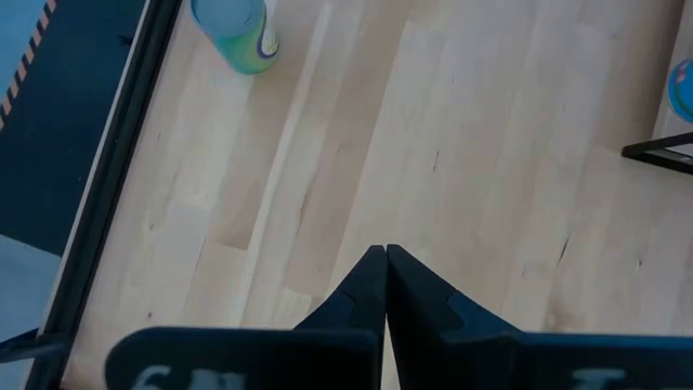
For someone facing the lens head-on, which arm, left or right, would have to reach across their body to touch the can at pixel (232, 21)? left
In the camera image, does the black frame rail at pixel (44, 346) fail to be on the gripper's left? no
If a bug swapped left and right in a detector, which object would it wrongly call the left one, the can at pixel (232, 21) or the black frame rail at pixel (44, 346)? the can
